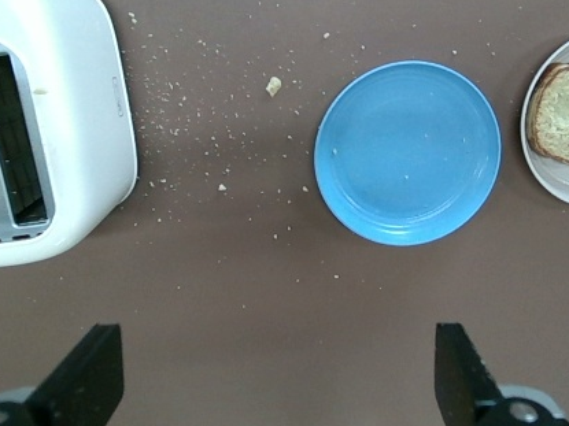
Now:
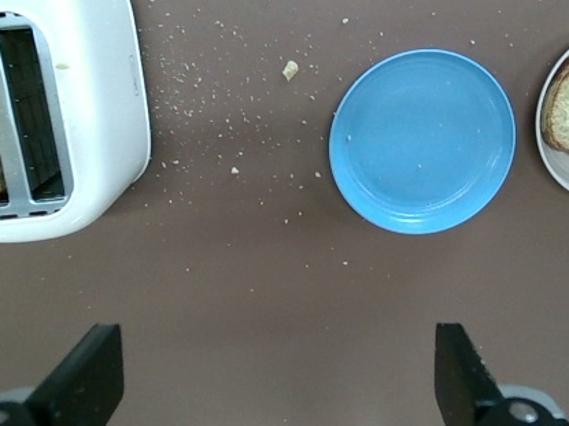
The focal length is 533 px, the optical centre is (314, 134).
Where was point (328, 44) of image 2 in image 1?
[310, 59]
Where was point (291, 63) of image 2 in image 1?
[274, 79]
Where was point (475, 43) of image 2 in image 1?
[456, 53]
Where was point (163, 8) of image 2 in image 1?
[146, 29]
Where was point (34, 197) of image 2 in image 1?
[18, 221]
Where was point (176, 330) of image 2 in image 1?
[169, 349]
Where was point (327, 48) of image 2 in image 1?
[309, 63]
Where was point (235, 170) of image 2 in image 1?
[222, 187]
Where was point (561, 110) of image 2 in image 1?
[546, 117]
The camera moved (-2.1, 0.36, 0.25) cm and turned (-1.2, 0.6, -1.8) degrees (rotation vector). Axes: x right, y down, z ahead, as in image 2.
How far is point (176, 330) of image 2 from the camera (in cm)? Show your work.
Match in image 1: (169, 349)
Lens distortion: small
With the camera's turn undone = (169, 349) rotated by (1.2, -0.6, 1.8) degrees = (158, 332)
Disparity in x = 158 - 176 = -18 px
Pixels from centre = 158 - 314 = -156 px
Depth = (focal length * move right - pixels from centre * move ahead) / disparity = (533 * (-2.1) - (-156) * 0.25) / (-18) = (-1119.3 - (-39)) / (-18) = -1080.3 / (-18) = 60.0 cm
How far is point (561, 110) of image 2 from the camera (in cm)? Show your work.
Match in image 1: (546, 117)
Lens distortion: small
With the camera's turn undone = (546, 117) rotated by (1.2, -0.6, 1.8) degrees = (540, 113)
Disparity in x = 540 - 561 = -21 px
Pixels from centre = 540 - 314 = 226 px
Depth = (focal length * move right - pixels from centre * move ahead) / disparity = (533 * (-2.1) - 226 * 0.25) / (-21) = (-1119.3 - 56.5) / (-21) = -1175.8 / (-21) = 56.0 cm
